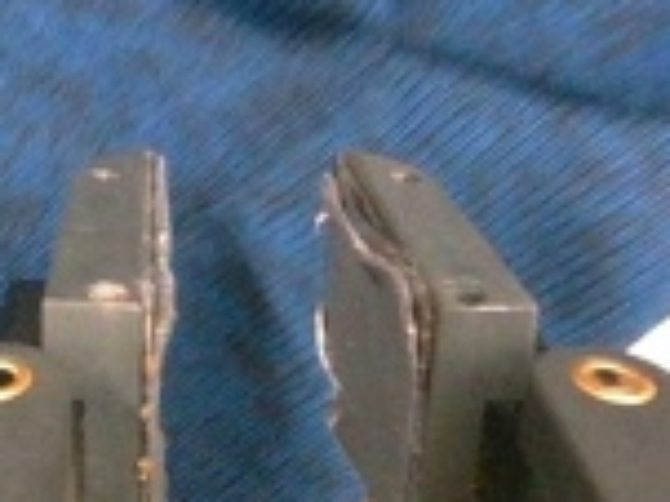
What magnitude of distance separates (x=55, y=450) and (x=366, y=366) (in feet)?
0.11

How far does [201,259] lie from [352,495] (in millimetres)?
31

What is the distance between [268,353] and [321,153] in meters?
0.03

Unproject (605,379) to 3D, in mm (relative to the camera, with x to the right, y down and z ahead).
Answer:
(20, 9, 78)

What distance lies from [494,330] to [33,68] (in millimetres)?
67

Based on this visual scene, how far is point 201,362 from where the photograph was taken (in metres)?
0.11

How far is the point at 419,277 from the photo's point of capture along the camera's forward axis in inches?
3.23

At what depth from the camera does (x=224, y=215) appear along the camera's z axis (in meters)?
0.11

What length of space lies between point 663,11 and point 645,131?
0.085 ft

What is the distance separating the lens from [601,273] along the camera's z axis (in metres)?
0.11

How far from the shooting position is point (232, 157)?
0.12 m

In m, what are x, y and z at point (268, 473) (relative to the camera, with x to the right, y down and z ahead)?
(-0.008, 0.024, 0.109)

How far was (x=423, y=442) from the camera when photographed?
0.262 feet

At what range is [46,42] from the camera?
0.380 ft

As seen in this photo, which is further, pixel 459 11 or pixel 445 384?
pixel 459 11

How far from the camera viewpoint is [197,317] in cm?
11.1

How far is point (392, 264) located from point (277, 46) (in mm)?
49

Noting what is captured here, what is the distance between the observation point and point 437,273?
0.08 meters

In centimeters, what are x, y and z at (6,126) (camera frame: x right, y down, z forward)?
(-3.9, -1.5, 11.0)
